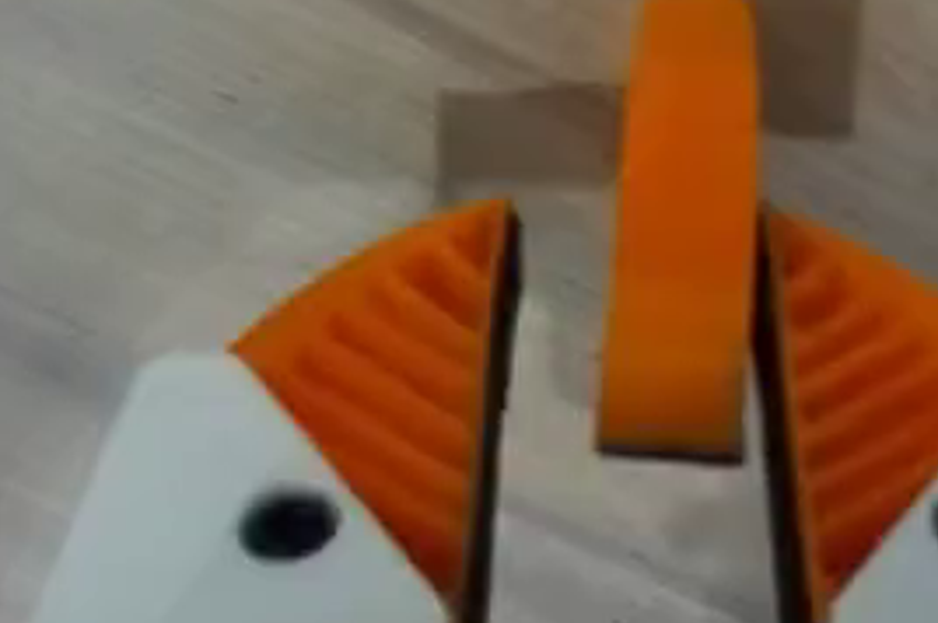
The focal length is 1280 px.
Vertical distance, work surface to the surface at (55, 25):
0 millimeters
